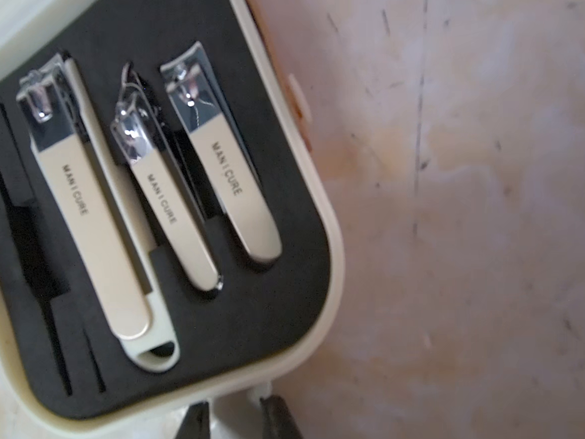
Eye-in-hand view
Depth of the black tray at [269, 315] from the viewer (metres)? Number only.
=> 0.085
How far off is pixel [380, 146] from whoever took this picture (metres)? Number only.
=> 0.097
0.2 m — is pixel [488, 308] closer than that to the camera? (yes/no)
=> yes
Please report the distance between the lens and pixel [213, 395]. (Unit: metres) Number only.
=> 0.088
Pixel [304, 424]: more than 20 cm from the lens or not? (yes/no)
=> no
